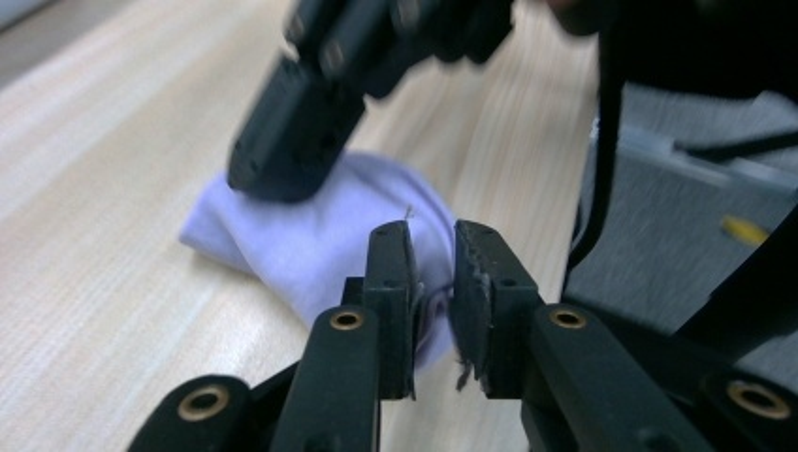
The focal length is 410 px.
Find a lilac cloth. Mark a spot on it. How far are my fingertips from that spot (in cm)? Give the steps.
Where the fingertips would meet: at (433, 253), depth ~ 11.4 cm
Lilac cloth: at (298, 243), depth ~ 10.7 cm
Ahead = object depth - fingertip depth = 10.7 - 11.4 = -0.7 cm
Right of the fingertips ~ -3.6 cm
Down from the fingertips ~ -0.3 cm
Straight-line distance = sqrt(ahead**2 + right**2 + down**2) = sqrt((-0.7)**2 + (-3.6)**2 + (-0.3)**2) = 3.7 cm
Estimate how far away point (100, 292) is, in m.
0.134
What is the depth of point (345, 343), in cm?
6.1
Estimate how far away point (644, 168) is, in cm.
113.6
